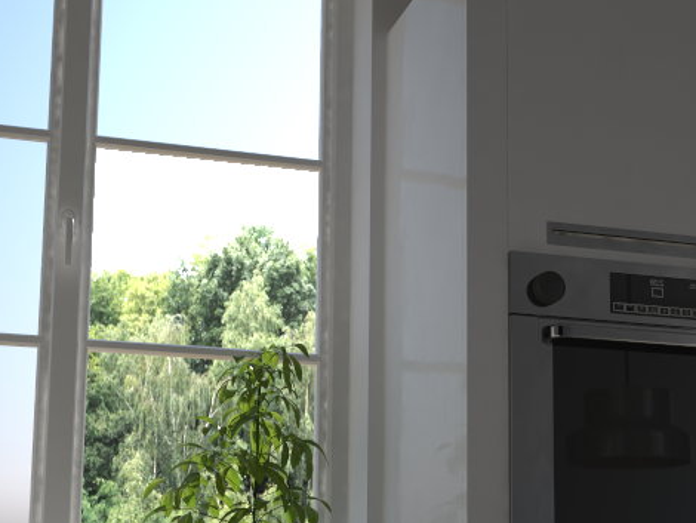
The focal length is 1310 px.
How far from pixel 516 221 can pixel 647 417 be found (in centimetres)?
44

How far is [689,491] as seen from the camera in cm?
243

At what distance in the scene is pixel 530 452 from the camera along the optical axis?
2347 millimetres

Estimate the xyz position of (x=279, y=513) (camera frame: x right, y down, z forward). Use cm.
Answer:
(-64, 233, 1202)

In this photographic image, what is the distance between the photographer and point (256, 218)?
1267 cm

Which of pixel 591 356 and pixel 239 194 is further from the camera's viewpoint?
pixel 239 194

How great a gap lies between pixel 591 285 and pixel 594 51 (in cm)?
47

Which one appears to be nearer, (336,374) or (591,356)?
(591,356)

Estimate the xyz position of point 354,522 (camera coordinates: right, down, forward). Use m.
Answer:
(0.01, 0.57, 2.86)

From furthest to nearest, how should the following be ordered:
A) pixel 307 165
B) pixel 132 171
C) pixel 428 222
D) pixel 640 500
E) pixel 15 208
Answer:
pixel 132 171 → pixel 307 165 → pixel 15 208 → pixel 428 222 → pixel 640 500

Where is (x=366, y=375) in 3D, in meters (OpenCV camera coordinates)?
(0.04, 0.25, 2.87)

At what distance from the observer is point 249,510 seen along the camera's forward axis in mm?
2636

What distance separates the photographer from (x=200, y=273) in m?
12.3

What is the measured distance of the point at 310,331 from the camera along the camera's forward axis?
12555 mm

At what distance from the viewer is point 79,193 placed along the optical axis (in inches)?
116

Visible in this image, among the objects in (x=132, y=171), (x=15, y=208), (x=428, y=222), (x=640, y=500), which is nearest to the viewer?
(x=640, y=500)

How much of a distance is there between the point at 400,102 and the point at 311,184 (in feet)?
33.0

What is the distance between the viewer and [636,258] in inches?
99.2

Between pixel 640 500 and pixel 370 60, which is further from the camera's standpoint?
pixel 370 60

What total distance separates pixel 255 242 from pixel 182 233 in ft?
2.36

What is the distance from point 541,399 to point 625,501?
0.81 feet

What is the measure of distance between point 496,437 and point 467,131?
58cm

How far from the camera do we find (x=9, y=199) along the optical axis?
2.92 metres
